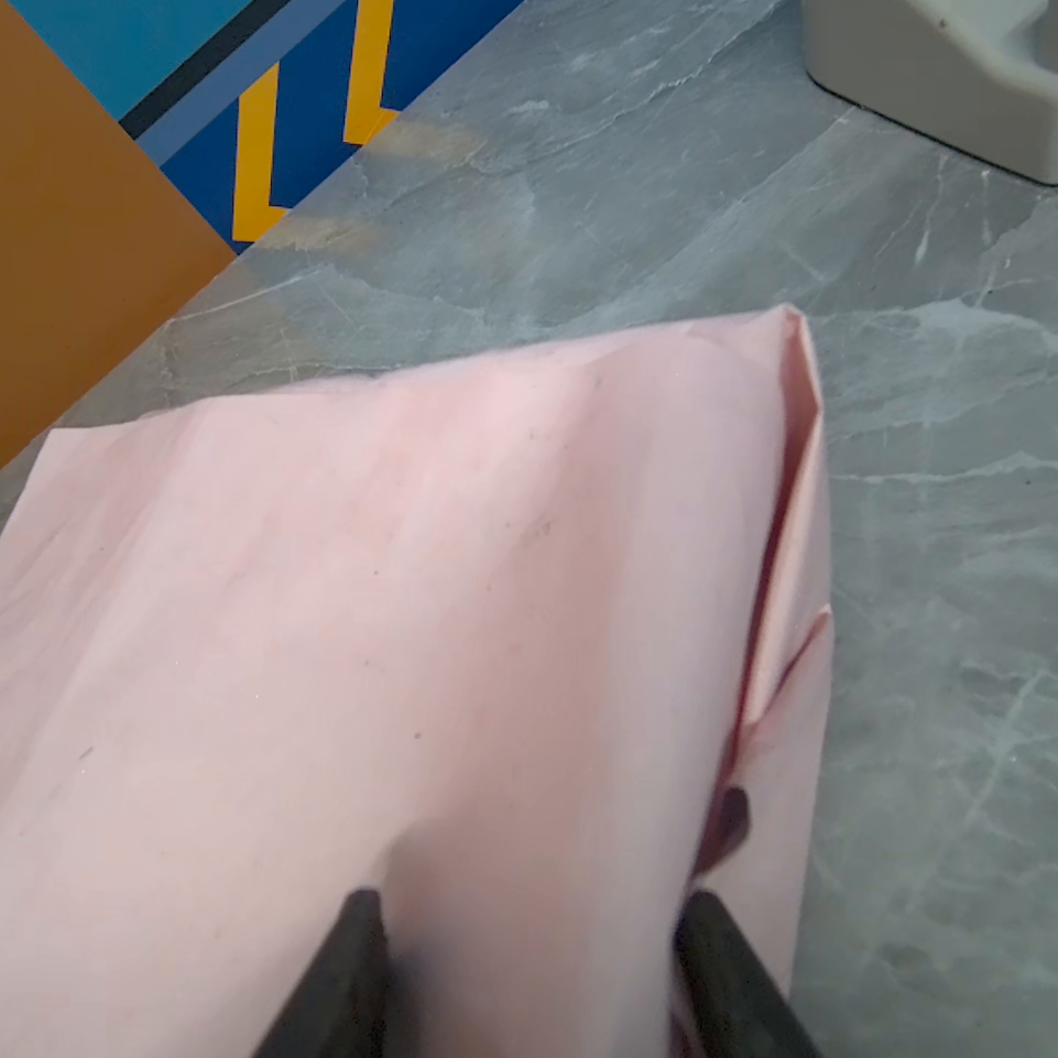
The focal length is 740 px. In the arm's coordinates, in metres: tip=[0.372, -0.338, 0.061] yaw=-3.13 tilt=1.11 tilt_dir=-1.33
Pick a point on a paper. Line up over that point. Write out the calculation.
Paper: at (405, 633)
Going straight down, the gripper lands at: (531, 943)
Offset right in the image: about -0.017 m
Offset up in the image: about 0.040 m
Image right, in the arm's axes = (cos(yaw), sin(yaw)) = (cos(-3.13), sin(-3.13)) = (-1.000, -0.012)
Image up, in the arm's axes = (-sin(yaw), cos(yaw)) = (0.012, -1.000)
Move = offset right * image right + offset up * image up = -0.017 * (-1.000, -0.012) + 0.040 * (0.012, -1.000) = (0.017, -0.040) m
Goal = tip + move = (0.372, -0.338) + (0.017, -0.040) = (0.389, -0.378) m
Distance to move = sqrt(0.017^2 + (-0.040)^2) = 0.043 m
Lined up already (within 0.02 m)? 0.043 >= 0.02, so no
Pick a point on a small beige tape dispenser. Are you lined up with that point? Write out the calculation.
Small beige tape dispenser: at (1022, 19)
Going straight down, the gripper lands at: (531, 943)
Offset right in the image: about 0.122 m
Offset up in the image: about 0.194 m
Image right, in the arm's axes = (cos(yaw), sin(yaw)) = (cos(-3.13), sin(-3.13)) = (-1.000, -0.012)
Image up, in the arm's axes = (-sin(yaw), cos(yaw)) = (0.012, -1.000)
Move = offset right * image right + offset up * image up = 0.122 * (-1.000, -0.012) + 0.194 * (0.012, -1.000) = (-0.120, -0.195) m
Goal = tip + move = (0.372, -0.338) + (-0.120, -0.195) = (0.252, -0.533) m
Distance to move = sqrt((-0.120)^2 + (-0.195)^2) = 0.229 m
Lined up (within 0.02 m)? 0.229 >= 0.02, so no
